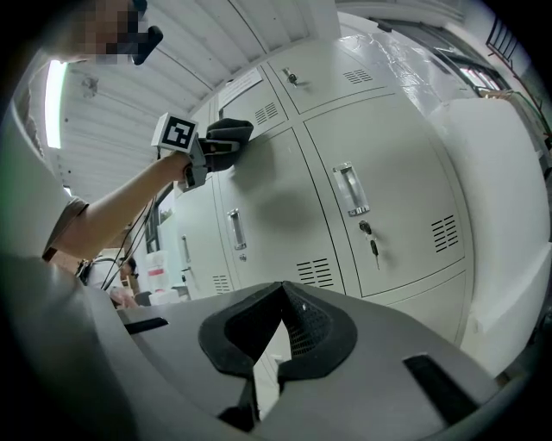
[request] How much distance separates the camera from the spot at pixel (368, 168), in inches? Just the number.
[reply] 9
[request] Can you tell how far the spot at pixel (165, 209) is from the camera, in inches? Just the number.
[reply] 87
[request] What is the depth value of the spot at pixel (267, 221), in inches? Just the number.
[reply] 12
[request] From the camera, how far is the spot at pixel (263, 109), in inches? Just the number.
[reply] 13
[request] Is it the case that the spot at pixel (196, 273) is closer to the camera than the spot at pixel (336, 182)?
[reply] No
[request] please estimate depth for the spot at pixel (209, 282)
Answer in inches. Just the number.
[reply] 15
